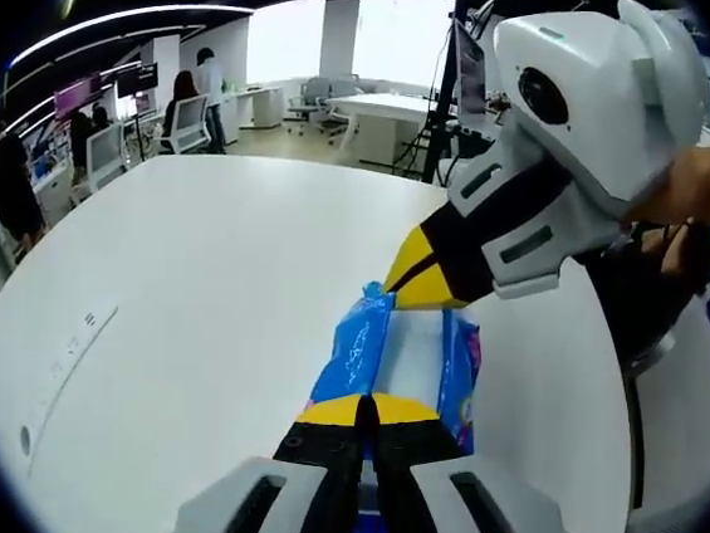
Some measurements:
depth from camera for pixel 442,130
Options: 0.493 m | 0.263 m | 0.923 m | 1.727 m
0.493 m
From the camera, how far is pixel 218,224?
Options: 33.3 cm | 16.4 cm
33.3 cm
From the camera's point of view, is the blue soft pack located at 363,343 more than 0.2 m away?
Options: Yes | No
No
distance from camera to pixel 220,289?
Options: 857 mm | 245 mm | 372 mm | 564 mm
245 mm
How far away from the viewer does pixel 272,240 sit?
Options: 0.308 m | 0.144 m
0.308 m
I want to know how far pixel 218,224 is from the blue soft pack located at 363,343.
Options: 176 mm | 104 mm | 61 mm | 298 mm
298 mm
